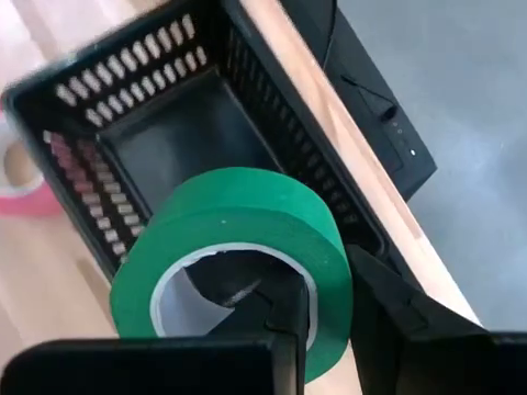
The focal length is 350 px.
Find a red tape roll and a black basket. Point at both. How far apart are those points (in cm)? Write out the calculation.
Red tape roll: pixel (30, 201), depth ≈ 18.4 cm
Black basket: pixel (171, 103), depth ≈ 21.3 cm
Offset across the image ≈ 8.7 cm
Depth offset = 21.3 − 18.4 = 2.9 cm
Distance = √(offset across the image² + depth offset²) = √(8.7² + 2.9²) = 9.2 cm
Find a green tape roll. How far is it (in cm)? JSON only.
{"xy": [239, 207], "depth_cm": 7.9}
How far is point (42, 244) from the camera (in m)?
0.203
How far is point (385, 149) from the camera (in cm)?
59.6
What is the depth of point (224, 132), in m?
0.215
